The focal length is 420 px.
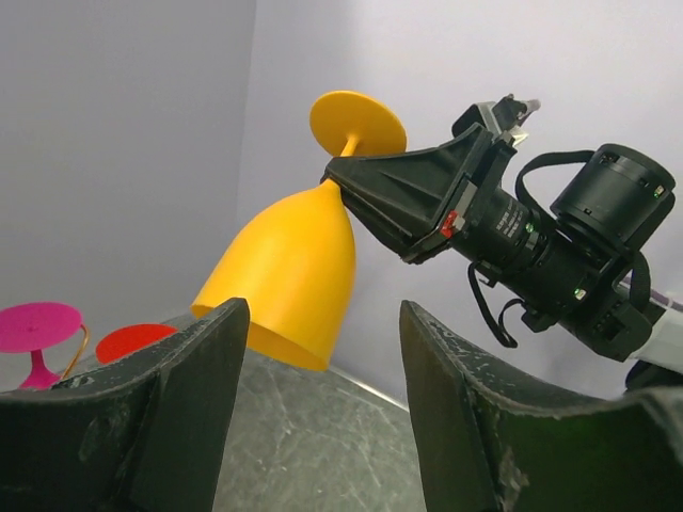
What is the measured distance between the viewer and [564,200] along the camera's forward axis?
12.10 inches

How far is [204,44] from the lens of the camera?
761 mm

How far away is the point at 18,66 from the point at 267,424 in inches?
25.57

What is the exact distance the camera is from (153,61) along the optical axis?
693mm

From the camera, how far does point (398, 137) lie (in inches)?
11.42

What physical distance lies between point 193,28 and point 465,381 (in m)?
0.830

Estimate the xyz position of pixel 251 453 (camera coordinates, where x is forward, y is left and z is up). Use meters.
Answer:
(0.679, 0.146, -0.319)

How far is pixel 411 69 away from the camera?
0.734 meters

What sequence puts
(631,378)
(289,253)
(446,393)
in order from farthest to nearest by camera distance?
(631,378) > (289,253) > (446,393)

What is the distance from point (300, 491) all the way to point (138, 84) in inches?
27.62

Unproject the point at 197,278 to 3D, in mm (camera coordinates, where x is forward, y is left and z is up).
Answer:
(993, 339, -48)

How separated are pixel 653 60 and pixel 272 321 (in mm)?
699

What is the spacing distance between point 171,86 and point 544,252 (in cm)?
69.8

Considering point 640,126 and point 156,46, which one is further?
point 156,46

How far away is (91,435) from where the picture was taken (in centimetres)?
5.5

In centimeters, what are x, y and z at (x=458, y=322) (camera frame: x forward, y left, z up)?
(79.1, -22.4, -12.1)

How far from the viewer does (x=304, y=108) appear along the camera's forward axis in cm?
84.3

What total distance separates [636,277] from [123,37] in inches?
29.04

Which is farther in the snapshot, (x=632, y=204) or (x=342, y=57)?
(x=342, y=57)

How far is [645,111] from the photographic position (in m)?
0.613

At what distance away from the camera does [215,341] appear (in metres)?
0.111

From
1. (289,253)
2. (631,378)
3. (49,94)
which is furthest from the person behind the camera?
(49,94)

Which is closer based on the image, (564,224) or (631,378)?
(564,224)
